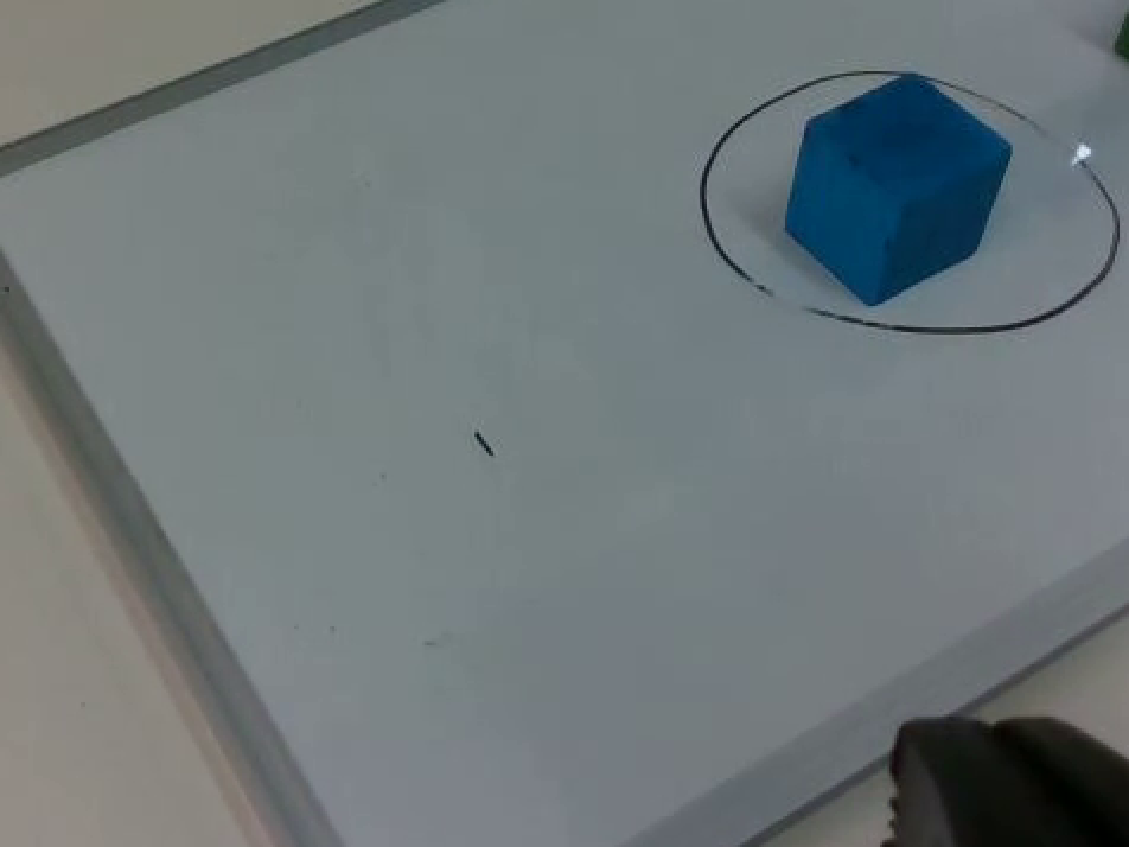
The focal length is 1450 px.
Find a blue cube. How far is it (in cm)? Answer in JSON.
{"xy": [900, 172], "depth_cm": 48.2}
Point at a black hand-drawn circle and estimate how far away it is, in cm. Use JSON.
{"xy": [843, 77], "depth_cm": 59.8}
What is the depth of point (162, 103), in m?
0.615
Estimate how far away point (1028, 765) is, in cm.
10.7
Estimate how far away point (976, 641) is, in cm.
42.6
